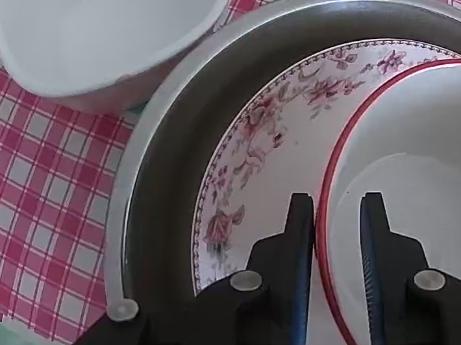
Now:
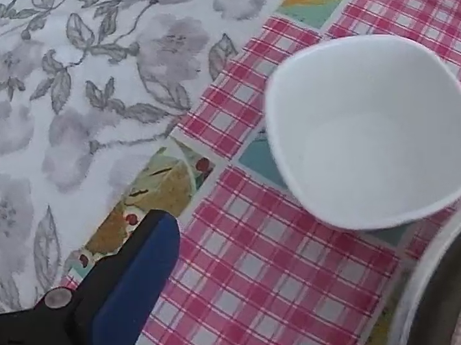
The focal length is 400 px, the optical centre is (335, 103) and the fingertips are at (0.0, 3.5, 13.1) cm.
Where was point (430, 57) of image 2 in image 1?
out of view
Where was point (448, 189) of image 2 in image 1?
[177, 36]
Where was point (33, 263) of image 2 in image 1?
out of view
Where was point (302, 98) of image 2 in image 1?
out of view
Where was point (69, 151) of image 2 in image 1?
out of view
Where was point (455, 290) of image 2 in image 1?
[201, 160]
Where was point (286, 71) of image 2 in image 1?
out of view
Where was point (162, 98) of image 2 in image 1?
out of view
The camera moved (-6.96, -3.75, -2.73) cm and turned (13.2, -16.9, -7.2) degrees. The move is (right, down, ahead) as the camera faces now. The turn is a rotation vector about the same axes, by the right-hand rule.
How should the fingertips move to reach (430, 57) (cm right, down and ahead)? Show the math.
Match in image 1: out of view, so can't triangulate
Depth ≈ 23.0 cm
Right of the camera = (x - centre x) * depth / focal length = (430 - 335) * 23.0 / 400 = 5.5 cm
Down from the camera = (y - centre y) * depth / focal length = (57 - 103) * 23.0 / 400 = -2.6 cm
From the fingertips = (right, down, depth) - fingertips = (5.5, -2.6, 23.0) - (0.0, 3.5, 13.1) = (5.5, -6.1, 9.9) cm
Between the fingers? no
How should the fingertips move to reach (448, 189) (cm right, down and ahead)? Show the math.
Match in image 1: (177, 36)
Lens distortion: too large to triangulate
Depth ≈ 18.8 cm
Right of the camera ≈ 5.6 cm
Down from the camera ≈ 4.2 cm
From the fingertips = (right, down, depth) - fingertips = (5.6, 4.2, 18.8) - (0.0, 3.5, 13.1) = (5.6, 0.7, 5.7) cm
Between the fingers? no
